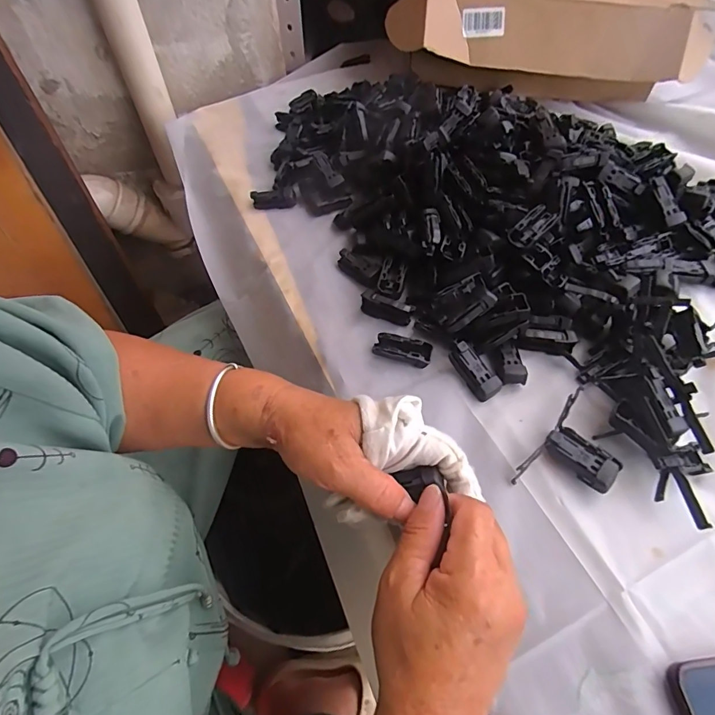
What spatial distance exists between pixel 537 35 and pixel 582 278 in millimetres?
349

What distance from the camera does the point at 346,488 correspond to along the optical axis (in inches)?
10.05

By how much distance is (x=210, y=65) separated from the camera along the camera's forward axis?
2.013 feet

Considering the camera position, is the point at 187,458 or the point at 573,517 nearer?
the point at 573,517

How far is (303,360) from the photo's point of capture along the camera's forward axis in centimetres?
38.0

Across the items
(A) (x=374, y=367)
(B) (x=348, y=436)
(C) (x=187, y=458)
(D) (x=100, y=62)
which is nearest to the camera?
(B) (x=348, y=436)

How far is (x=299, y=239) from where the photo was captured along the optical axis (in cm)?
44.4

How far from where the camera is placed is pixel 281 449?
27.6 centimetres

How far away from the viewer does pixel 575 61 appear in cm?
51.5

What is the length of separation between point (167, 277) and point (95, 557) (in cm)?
81.3

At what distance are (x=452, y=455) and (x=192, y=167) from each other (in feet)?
1.483

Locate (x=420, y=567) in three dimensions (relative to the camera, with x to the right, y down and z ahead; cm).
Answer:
(3.3, 11.1, 23.8)

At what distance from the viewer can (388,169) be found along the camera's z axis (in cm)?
43.6

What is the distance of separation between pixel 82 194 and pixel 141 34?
237mm

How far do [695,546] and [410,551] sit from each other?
19.5 cm

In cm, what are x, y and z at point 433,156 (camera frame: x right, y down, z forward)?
(7.0, -18.7, 39.5)

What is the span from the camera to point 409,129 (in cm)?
45.5

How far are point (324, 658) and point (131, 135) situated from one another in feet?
2.821

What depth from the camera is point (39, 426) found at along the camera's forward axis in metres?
0.249

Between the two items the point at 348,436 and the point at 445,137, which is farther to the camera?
the point at 445,137

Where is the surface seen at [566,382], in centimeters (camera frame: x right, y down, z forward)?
(17.1, 1.9, 35.9)

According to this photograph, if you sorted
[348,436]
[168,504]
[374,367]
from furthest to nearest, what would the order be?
[374,367] > [168,504] > [348,436]
